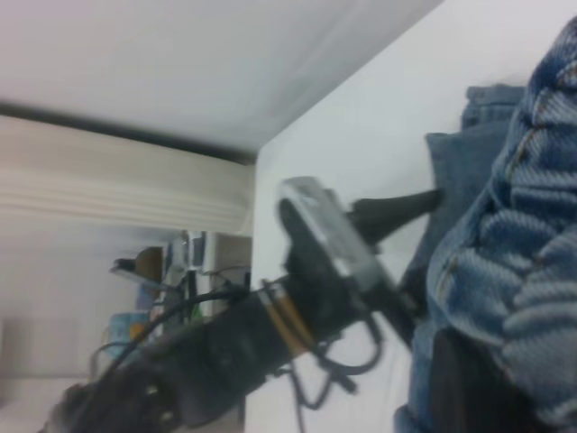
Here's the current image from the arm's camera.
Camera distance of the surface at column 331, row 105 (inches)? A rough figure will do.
about 28 inches
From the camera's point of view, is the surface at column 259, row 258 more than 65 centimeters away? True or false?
true
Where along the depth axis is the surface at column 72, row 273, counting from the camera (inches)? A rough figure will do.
about 110 inches
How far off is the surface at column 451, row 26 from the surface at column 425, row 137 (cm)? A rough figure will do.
about 10 centimeters
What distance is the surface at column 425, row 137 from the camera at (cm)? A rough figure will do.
about 52 centimeters
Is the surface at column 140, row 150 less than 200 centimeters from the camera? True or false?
true
